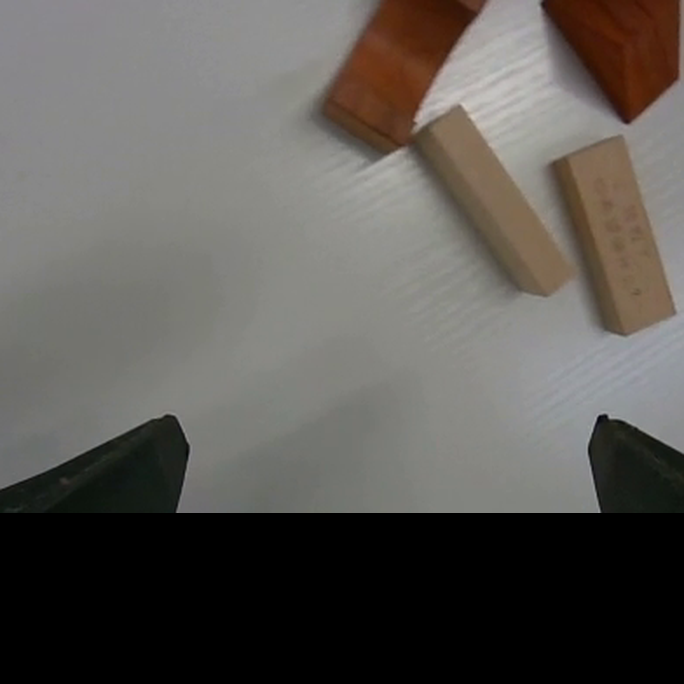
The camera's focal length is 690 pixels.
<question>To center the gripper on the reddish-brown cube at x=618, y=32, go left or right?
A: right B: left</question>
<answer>A: right</answer>
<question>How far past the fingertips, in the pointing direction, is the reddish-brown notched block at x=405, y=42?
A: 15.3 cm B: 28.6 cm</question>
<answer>A: 15.3 cm</answer>
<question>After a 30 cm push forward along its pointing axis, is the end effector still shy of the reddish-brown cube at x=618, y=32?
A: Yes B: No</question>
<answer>B: No</answer>
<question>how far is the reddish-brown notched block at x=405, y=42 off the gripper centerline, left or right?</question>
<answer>Right 0.5 cm.</answer>
